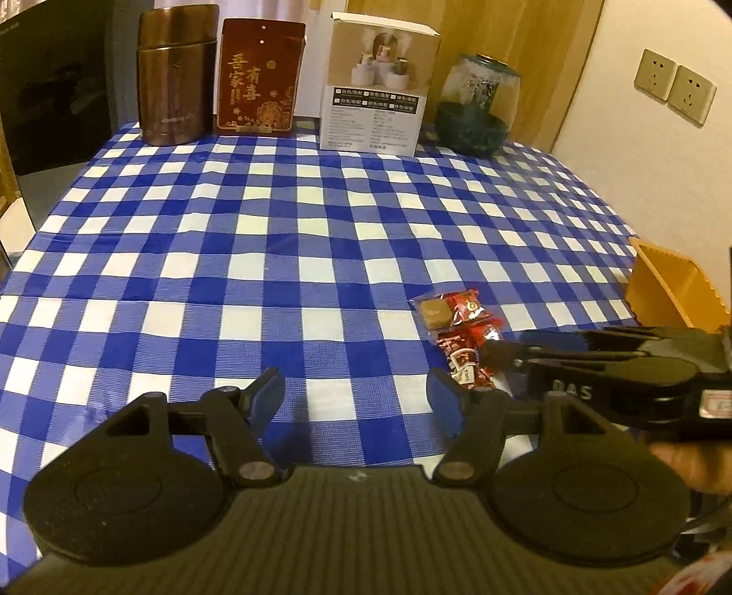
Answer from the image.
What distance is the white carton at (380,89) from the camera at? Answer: 37.0 centimeters.
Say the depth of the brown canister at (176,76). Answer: 31.9 centimeters.
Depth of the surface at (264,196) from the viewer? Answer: 32.2 centimeters.
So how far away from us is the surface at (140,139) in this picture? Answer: 38.1 centimeters.
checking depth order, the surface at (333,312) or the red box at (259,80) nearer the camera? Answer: The surface at (333,312).
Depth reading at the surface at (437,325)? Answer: 23.6 centimeters.
